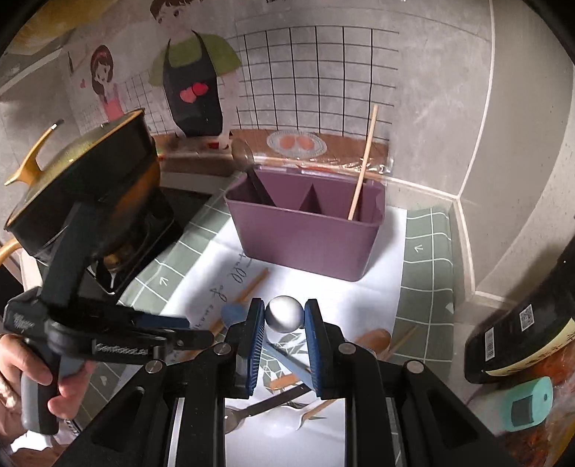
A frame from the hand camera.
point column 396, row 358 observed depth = 216 mm
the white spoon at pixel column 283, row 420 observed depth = 177 mm
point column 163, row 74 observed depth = 370 mm
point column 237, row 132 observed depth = 433 mm
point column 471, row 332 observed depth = 215 mm
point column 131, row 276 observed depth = 327 mm
